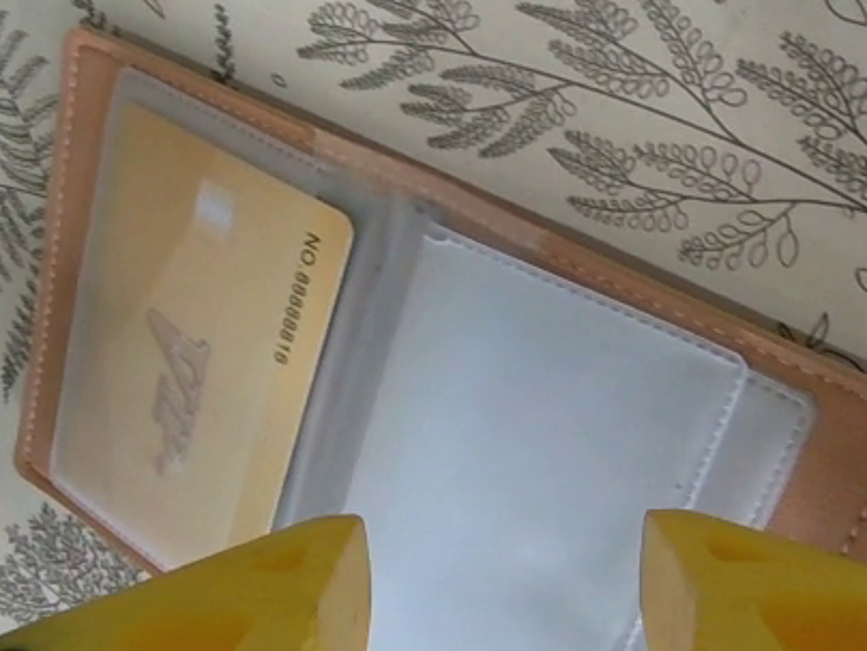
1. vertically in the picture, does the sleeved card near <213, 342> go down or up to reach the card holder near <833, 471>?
Down.
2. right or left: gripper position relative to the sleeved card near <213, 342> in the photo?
Right.
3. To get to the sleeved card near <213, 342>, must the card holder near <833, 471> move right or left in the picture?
Left.
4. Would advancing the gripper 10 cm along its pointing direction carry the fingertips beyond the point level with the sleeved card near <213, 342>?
Yes.
